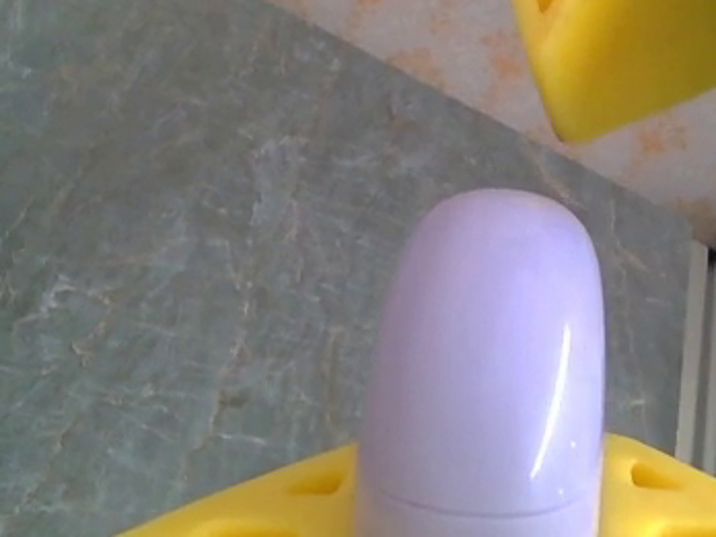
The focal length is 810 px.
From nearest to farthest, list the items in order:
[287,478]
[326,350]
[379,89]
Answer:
[287,478] → [326,350] → [379,89]

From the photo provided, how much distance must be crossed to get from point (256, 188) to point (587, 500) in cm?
46.0

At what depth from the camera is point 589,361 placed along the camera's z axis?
6.6 centimetres

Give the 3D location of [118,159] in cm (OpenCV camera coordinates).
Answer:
(-13.9, -6.5, 49.2)

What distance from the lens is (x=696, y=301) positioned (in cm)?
58.5

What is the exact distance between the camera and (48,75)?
52.4 cm

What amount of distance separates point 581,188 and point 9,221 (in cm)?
40.4

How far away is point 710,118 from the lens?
63.8 centimetres

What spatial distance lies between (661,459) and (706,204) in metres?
0.664

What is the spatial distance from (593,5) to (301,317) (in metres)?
0.357

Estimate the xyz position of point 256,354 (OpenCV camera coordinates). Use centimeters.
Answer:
(-5.0, 4.3, 42.6)

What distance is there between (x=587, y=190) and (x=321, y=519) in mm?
589

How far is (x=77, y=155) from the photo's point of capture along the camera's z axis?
48.5 centimetres

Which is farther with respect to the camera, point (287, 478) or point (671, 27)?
point (671, 27)

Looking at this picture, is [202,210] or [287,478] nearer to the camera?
[287,478]

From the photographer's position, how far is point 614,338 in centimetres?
51.5

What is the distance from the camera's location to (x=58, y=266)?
0.427 m

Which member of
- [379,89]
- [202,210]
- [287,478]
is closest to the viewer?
[287,478]

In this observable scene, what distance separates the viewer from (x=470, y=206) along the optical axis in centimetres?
7.1

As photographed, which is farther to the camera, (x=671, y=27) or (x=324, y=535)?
(x=671, y=27)

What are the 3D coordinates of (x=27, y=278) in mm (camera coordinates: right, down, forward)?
(-158, 4, 416)

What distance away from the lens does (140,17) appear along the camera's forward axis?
600mm
